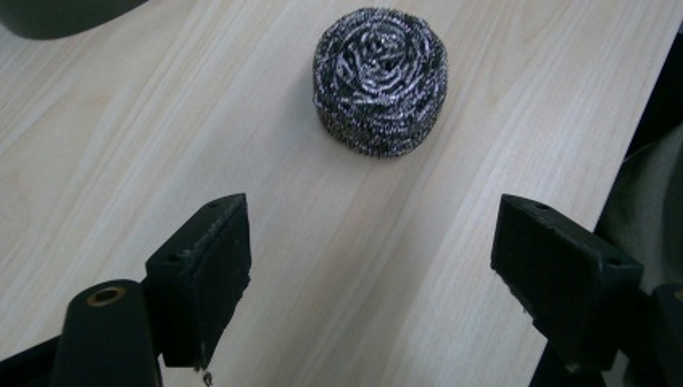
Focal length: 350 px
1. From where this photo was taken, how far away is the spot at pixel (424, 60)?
The camera is 137 millimetres from the spot at pixel (424, 60).
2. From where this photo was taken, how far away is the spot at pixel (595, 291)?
The camera is 66 millimetres from the spot at pixel (595, 291).
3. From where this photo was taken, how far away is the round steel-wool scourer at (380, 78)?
The camera is 133 millimetres from the round steel-wool scourer at (380, 78).
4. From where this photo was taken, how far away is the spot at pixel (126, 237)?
The camera is 162 millimetres from the spot at pixel (126, 237).
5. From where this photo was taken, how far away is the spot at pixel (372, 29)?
The camera is 138 millimetres from the spot at pixel (372, 29).
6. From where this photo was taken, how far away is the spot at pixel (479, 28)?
The camera is 182 millimetres from the spot at pixel (479, 28).
